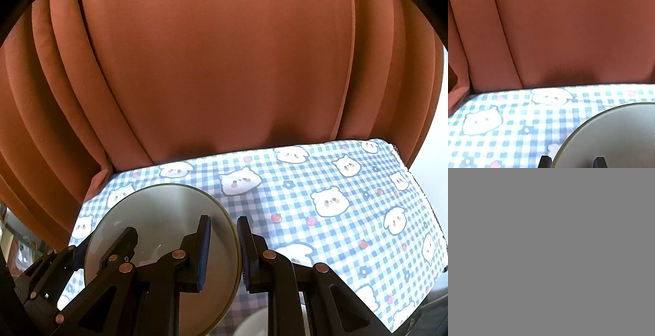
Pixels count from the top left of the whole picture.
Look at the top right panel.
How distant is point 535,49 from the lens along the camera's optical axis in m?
0.430

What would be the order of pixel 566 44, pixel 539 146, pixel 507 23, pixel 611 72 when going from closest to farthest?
pixel 539 146 → pixel 507 23 → pixel 566 44 → pixel 611 72

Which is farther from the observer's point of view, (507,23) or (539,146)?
(507,23)

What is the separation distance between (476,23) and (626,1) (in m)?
0.309

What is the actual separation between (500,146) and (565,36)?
0.881ft

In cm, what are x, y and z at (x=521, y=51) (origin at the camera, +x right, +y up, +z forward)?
(-7.0, 7.6, 43.1)

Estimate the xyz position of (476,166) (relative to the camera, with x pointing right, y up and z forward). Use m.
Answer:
(-0.149, -0.153, 0.324)

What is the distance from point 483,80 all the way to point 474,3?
8.02 inches

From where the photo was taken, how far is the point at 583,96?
1.517ft

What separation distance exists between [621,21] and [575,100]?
0.214 m

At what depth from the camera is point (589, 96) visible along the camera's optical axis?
18.23 inches

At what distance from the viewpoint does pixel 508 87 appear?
19.41 inches

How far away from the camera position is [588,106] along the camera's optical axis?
43.3 cm

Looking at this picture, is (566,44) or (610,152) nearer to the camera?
(610,152)

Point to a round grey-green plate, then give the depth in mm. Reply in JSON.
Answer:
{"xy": [646, 143], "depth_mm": 128}

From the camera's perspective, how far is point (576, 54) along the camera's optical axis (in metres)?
0.439

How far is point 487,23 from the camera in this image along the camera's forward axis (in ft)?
1.198

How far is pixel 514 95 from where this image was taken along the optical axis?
0.486 meters
